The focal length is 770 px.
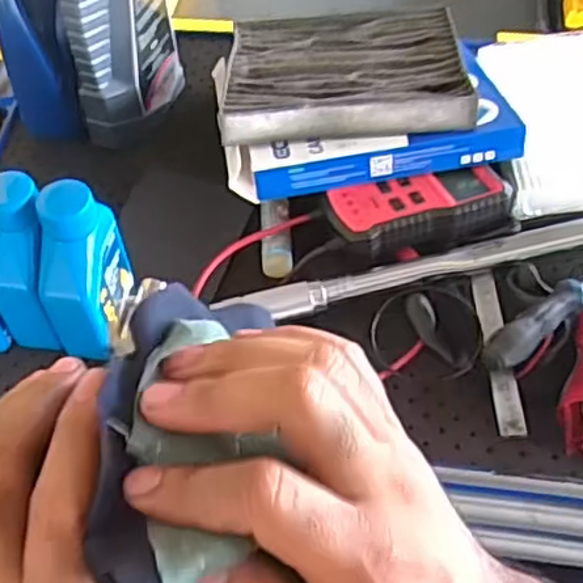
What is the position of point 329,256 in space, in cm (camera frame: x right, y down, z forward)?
(3.1, -2.9, 64.4)

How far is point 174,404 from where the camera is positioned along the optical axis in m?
0.235

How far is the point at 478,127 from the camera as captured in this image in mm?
653

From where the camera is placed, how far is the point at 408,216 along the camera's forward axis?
0.631m

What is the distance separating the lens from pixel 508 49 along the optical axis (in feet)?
2.651

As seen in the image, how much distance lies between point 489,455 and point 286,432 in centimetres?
37.5

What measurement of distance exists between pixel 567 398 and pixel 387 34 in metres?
0.391

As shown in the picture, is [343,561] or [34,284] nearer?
[343,561]

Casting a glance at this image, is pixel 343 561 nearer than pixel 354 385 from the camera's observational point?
Yes

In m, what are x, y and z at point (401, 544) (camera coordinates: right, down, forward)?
(0.032, 0.074, 0.227)

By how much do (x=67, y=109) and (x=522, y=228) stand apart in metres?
0.439

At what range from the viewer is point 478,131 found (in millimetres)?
650

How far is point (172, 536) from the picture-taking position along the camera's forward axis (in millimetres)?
220

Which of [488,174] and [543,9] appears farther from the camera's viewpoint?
[543,9]

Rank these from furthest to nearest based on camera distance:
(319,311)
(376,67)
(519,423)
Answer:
(376,67) > (319,311) > (519,423)

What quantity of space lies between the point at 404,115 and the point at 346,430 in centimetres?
45.9

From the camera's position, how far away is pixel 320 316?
0.615 m

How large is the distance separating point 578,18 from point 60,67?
1827mm

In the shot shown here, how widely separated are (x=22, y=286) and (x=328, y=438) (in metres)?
0.402

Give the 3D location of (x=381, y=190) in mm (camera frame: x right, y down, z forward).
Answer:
(76, -85, 659)

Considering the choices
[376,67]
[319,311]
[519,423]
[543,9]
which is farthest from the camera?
[543,9]

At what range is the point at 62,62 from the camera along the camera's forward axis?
2.367ft

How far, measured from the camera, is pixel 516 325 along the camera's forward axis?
0.574 metres
